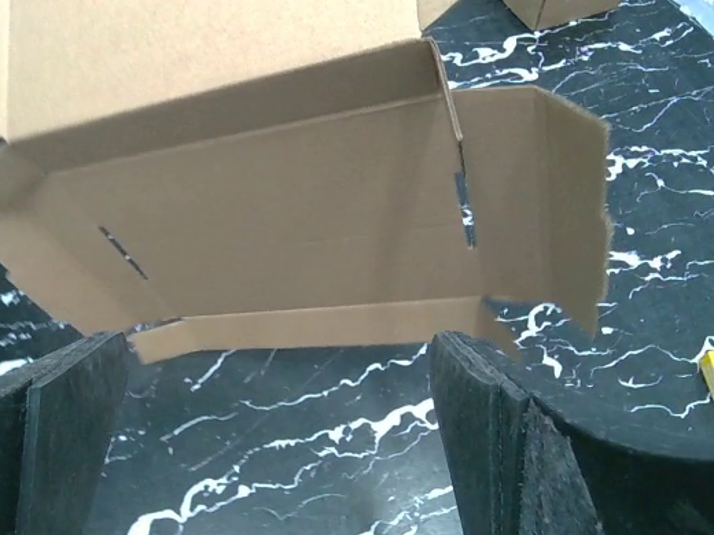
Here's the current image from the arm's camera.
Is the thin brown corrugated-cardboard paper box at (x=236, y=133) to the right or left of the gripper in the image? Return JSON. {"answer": "left"}
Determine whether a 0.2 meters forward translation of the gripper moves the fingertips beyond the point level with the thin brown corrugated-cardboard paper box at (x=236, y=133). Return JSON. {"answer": true}
